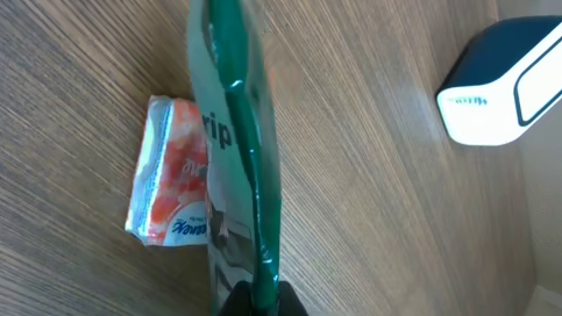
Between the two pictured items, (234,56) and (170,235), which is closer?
(234,56)

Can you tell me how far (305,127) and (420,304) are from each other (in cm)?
32.7

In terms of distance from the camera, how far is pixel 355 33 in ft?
0.953

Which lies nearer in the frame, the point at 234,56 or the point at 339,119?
the point at 234,56

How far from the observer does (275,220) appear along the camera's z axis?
0.277 ft

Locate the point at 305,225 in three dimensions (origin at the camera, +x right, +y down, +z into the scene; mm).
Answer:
(19, 54, 297)

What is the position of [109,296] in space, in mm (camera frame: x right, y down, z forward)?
(-94, 76, 200)

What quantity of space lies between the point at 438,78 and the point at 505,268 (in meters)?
0.484

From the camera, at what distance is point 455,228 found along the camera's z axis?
0.495m

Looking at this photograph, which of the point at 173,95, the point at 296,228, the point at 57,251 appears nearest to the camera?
the point at 57,251

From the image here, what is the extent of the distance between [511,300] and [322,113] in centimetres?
72.7

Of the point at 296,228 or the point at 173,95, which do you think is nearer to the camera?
the point at 173,95

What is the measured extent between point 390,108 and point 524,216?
51.6 centimetres

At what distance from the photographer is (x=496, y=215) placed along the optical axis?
0.592 metres

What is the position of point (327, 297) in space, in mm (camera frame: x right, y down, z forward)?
(42, 126, 337)

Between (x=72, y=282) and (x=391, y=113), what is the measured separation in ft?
0.915

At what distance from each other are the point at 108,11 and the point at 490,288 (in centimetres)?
71.9

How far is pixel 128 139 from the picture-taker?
191 mm

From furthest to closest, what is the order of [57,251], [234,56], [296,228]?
1. [296,228]
2. [57,251]
3. [234,56]

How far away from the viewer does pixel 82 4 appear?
0.165 m

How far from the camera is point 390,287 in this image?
41.0cm

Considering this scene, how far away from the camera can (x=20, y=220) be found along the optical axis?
16.5cm

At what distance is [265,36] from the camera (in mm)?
236
